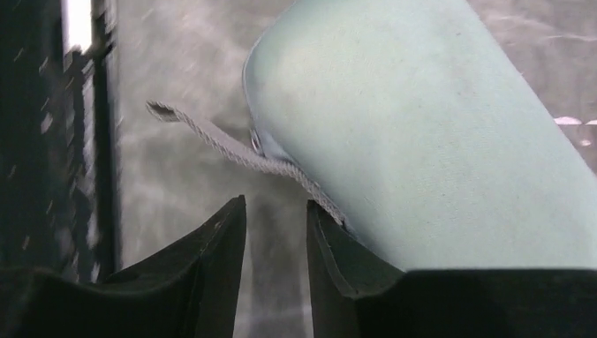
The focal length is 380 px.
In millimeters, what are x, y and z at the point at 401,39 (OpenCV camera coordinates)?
(32, -40, 118)

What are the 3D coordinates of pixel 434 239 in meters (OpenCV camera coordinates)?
(0.042, 0.022, 0.119)

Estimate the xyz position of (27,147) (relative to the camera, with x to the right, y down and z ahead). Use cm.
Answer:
(-11.6, -0.9, 16.0)

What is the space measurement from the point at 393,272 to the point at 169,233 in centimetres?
11.5

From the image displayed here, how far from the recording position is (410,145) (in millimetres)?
117

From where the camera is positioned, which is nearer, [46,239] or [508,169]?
[508,169]

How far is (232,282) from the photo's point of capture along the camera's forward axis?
0.116 m

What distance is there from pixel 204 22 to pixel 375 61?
7.8 centimetres

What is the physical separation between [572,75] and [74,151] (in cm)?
20.8

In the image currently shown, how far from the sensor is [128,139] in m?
0.161

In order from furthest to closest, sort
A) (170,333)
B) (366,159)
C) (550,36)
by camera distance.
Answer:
(550,36)
(366,159)
(170,333)

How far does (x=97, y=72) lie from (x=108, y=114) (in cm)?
1.8

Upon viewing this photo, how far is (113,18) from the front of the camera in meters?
0.155

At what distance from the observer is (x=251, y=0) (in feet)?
0.503

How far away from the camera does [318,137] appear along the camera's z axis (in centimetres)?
11.6

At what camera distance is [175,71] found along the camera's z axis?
15.7cm

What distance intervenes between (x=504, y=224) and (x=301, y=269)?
0.267 ft

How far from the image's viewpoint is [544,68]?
15.4cm

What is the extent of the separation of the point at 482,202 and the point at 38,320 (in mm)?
118

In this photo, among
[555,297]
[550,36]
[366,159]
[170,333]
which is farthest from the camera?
[550,36]

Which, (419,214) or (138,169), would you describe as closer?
(419,214)

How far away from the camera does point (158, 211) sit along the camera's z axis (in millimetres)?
164

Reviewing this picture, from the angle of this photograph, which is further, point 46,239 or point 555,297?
point 46,239
